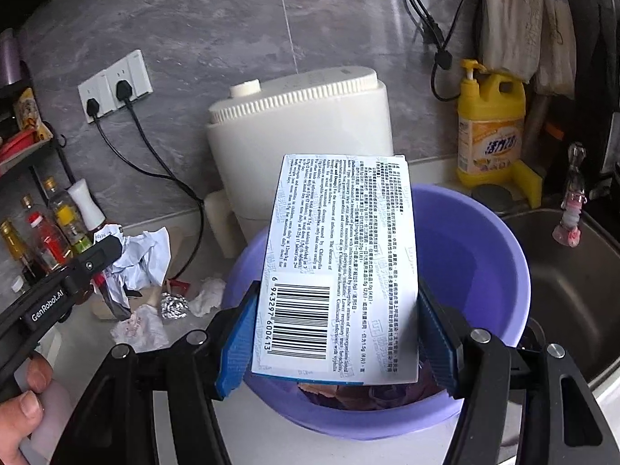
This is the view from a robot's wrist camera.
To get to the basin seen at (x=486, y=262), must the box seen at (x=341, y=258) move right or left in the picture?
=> Right
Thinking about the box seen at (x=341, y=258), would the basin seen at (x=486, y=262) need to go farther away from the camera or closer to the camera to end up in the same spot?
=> Closer
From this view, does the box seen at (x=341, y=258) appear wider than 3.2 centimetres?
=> Yes
